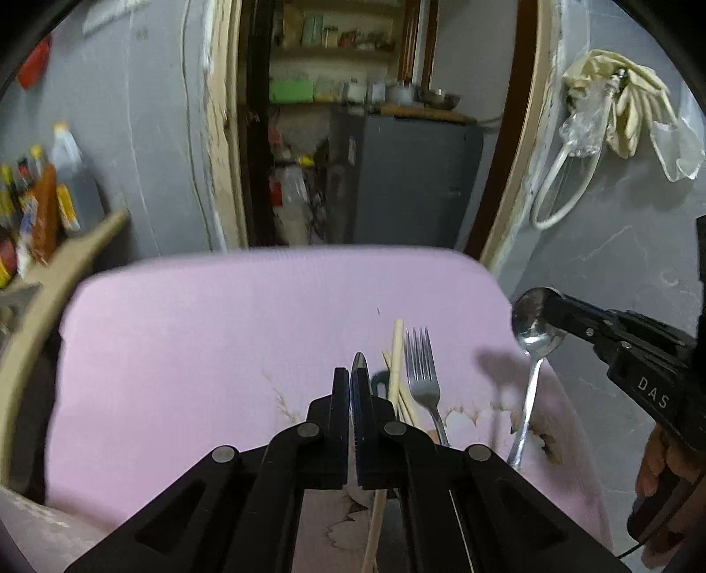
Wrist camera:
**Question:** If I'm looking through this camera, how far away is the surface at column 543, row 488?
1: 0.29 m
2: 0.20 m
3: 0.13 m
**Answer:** 3: 0.13 m

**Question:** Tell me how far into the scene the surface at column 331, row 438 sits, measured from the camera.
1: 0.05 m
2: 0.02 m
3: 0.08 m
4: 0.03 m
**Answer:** 3: 0.08 m

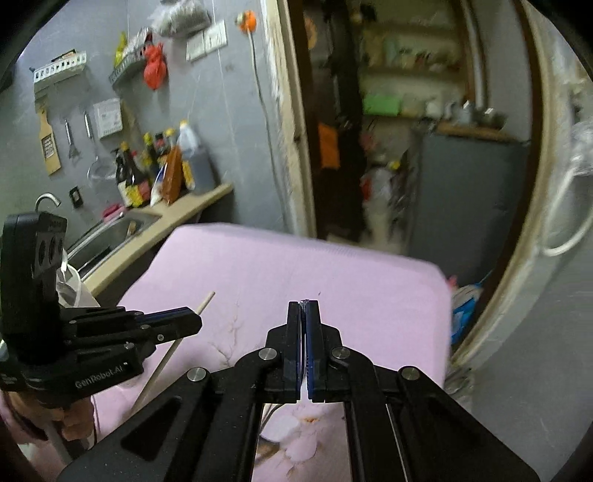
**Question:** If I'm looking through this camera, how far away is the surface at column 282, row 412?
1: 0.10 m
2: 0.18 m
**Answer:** 2: 0.18 m

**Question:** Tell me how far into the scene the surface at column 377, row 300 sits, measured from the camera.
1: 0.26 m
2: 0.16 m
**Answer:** 1: 0.26 m

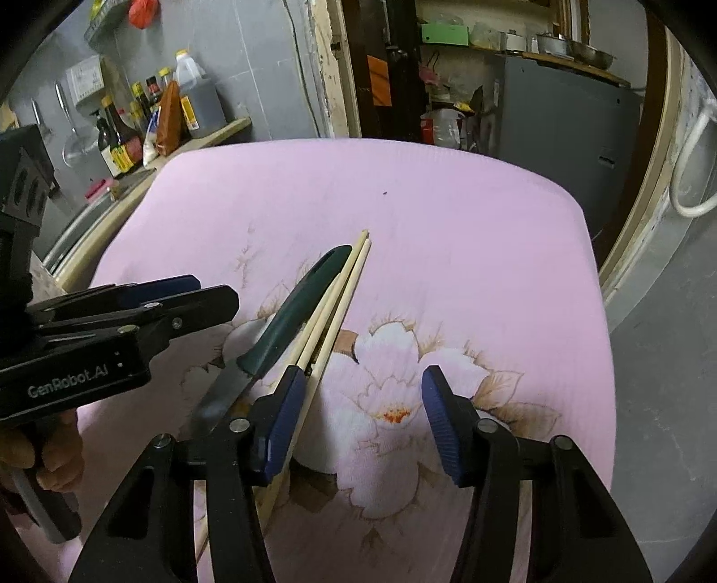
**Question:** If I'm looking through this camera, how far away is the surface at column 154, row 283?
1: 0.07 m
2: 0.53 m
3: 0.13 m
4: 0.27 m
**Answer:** 3: 0.13 m

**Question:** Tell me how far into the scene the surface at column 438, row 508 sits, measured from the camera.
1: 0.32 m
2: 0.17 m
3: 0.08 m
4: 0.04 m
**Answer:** 3: 0.08 m

